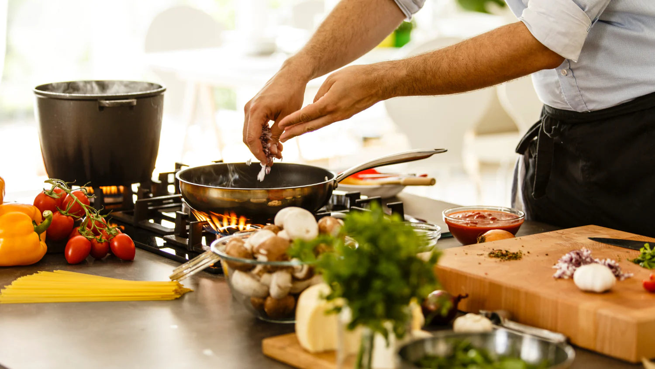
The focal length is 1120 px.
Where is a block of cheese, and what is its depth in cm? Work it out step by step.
Position in the image: (321, 322)
Opposite edges: (301, 293), (347, 353)
Apparent size = sqrt((347 - 301)^2 + (353 - 293)^2) = 76 px
Physical size: about 10.0 cm
Depth = focal length * physical size / apparent size = 1120 * 10.0 / 76 = 147.4 cm
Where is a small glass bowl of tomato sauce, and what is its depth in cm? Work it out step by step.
Position in the image: (480, 221)
Opposite edges: (446, 223), (525, 218)
Apparent size = sqrt((525 - 446)^2 + (223 - 218)^2) = 79 px
Physical size: about 14.6 cm
Depth = focal length * physical size / apparent size = 1120 * 14.6 / 79 = 207.0 cm
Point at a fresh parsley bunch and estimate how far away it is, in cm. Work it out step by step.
Position in the image: (373, 269)
Opposite edges: (323, 236), (422, 300)
Apparent size = sqrt((422 - 323)^2 + (300 - 236)^2) = 118 px
Physical size: about 13.3 cm
Depth = focal length * physical size / apparent size = 1120 * 13.3 / 118 = 126.2 cm
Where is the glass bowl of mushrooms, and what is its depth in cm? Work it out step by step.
Position in the image: (272, 263)
Opposite edges: (239, 301), (313, 215)
Apparent size = sqrt((313 - 239)^2 + (301 - 215)^2) = 113 px
Physical size: about 15.9 cm
Depth = focal length * physical size / apparent size = 1120 * 15.9 / 113 = 157.6 cm
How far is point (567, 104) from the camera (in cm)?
228.9
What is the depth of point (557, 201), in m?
2.365
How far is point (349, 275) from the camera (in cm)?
126.7
